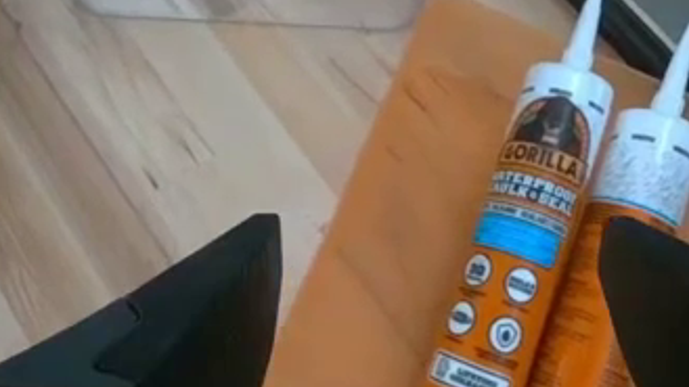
What is the fingertip distance to the orange tray @ (396,183)? Tell me briefly.
Answer: Estimated at 310 mm.
